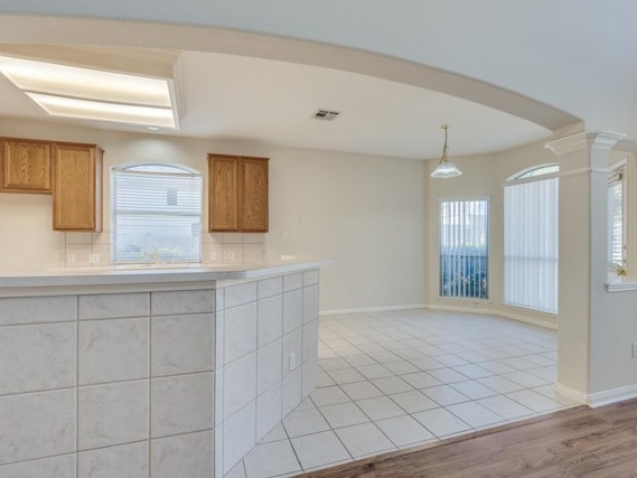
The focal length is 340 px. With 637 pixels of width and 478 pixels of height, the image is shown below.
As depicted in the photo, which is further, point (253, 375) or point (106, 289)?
point (253, 375)

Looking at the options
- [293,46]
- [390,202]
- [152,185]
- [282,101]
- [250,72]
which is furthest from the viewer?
[390,202]

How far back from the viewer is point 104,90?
290 cm

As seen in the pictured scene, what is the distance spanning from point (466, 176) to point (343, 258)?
2529 mm

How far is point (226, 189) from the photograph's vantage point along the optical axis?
473 centimetres

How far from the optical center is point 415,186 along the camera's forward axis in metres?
6.15

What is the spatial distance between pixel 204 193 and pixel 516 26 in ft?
13.2

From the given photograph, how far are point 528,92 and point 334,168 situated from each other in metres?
3.51

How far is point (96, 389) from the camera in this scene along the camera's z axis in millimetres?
1467

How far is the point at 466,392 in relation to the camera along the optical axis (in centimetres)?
283

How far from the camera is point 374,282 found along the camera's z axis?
5.89 m

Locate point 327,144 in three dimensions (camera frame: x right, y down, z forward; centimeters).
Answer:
(13, -145, 524)

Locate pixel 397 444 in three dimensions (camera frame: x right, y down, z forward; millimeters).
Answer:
(486, 1263, 2097)

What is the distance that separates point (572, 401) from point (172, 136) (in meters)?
5.24

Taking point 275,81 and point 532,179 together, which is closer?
point 275,81

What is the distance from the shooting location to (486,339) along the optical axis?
4.31 m

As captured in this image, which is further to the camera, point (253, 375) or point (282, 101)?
point (282, 101)

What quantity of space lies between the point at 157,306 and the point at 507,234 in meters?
5.46

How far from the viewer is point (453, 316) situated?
5589 mm

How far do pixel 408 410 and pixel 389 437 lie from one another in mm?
402

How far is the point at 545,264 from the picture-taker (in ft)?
16.2

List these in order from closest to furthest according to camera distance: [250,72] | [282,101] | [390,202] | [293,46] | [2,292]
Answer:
1. [2,292]
2. [293,46]
3. [250,72]
4. [282,101]
5. [390,202]

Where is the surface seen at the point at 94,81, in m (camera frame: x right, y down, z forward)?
(-1.82, -1.28, 2.72)
